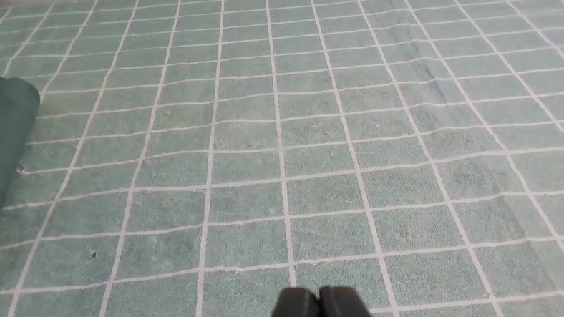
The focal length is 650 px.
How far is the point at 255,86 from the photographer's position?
0.536m

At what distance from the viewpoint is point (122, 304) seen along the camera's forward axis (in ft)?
1.118

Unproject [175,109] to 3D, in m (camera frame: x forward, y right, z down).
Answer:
(0.515, -0.084, -0.039)

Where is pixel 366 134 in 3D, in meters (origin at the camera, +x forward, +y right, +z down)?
(0.459, 0.060, -0.017)

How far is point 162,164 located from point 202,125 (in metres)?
0.056

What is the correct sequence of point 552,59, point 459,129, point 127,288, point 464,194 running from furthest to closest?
point 552,59 > point 459,129 > point 464,194 > point 127,288

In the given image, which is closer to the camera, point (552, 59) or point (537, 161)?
point (537, 161)

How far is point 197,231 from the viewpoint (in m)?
0.386

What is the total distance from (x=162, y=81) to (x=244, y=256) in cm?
24.1

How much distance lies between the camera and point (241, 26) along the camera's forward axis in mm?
647

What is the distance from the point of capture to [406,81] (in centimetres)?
52.2

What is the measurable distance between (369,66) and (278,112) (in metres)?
0.104

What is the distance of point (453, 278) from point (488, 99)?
196mm

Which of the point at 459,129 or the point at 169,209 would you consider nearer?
the point at 169,209

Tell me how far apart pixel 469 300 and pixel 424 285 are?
0.078ft

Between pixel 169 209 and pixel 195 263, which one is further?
pixel 169 209

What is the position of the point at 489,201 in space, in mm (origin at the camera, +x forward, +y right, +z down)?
(387, 124, 26)

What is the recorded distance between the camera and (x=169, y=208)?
406 mm

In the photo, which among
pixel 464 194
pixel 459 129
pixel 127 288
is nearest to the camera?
pixel 127 288

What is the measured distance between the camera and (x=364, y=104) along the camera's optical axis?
0.498m

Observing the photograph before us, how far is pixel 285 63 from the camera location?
1.865 ft

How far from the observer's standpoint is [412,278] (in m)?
0.339

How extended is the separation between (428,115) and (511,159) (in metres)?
0.077
